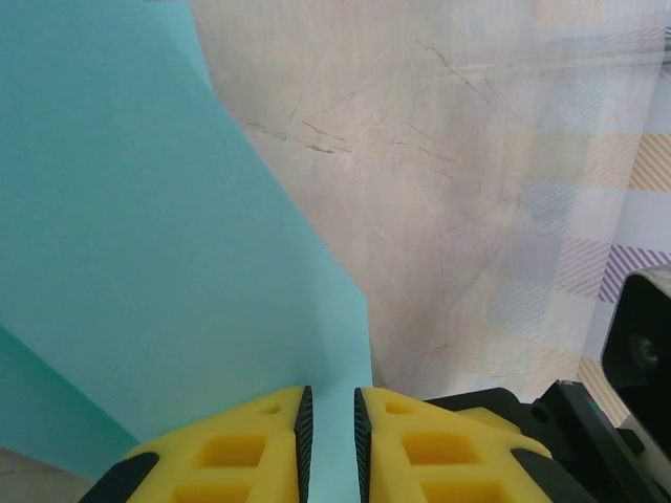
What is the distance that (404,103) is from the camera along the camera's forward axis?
130 millimetres

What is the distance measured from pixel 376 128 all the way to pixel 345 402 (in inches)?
3.06

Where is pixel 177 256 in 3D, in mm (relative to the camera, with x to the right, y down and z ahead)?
(-25, 1, 67)

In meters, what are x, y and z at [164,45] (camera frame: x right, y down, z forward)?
(-0.025, -0.031, 0.061)

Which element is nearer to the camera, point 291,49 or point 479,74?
point 291,49

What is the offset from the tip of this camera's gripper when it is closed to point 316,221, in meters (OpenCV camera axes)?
(-0.004, -0.044, 0.018)

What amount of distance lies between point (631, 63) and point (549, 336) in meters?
0.286

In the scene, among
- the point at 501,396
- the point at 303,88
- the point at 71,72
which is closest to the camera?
the point at 71,72

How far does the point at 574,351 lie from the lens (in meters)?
0.504

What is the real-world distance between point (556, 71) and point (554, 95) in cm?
1.3

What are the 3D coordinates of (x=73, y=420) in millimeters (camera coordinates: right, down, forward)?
(-43, 28, 68)

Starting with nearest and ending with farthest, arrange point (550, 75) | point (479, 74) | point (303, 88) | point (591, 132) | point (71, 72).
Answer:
point (71, 72)
point (303, 88)
point (479, 74)
point (550, 75)
point (591, 132)

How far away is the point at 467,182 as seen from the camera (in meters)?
0.176

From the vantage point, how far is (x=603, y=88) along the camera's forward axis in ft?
1.102

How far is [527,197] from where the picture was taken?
9.55 inches

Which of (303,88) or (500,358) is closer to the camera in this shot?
(303,88)

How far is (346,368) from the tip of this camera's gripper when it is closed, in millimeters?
10

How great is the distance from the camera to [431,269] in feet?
0.550

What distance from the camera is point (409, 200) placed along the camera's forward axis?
144 mm

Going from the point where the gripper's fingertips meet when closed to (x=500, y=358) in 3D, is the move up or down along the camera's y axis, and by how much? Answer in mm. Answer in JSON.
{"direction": "down", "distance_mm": 35}

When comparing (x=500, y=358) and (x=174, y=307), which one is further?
(x=500, y=358)

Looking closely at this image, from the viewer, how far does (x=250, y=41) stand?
0.278ft

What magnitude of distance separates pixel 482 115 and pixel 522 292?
0.148m

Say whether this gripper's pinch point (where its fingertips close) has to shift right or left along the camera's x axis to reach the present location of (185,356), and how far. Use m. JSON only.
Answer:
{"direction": "left", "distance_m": 0.026}

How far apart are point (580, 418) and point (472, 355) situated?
0.097 metres

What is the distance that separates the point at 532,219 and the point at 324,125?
0.201 m

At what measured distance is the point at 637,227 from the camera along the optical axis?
23.07 inches
